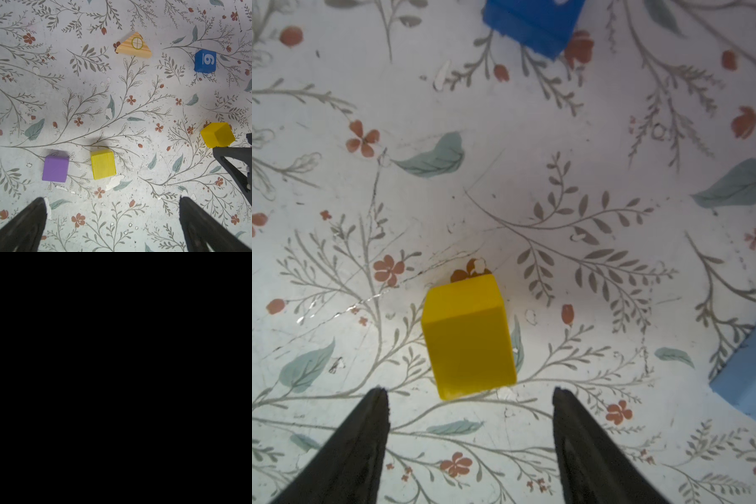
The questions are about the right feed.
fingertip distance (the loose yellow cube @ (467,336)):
21 mm
